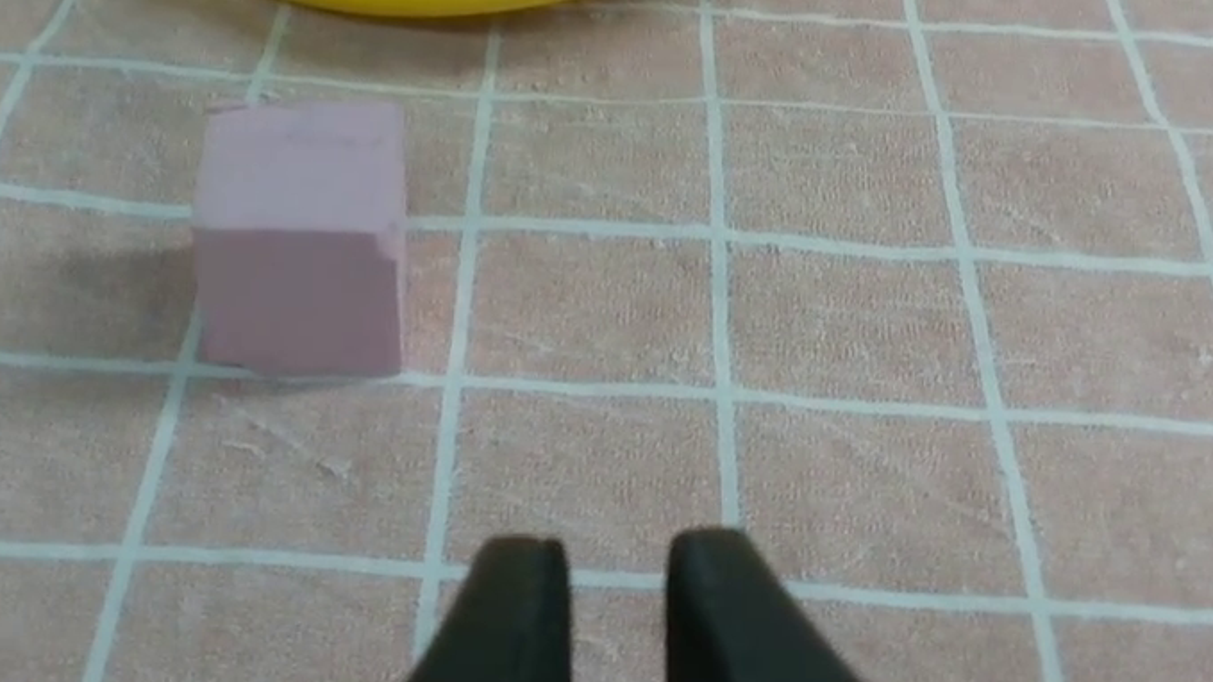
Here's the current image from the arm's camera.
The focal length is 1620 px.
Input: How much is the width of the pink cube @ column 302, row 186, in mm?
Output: 34 mm
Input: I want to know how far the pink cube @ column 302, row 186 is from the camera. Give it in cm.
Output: 26.8 cm
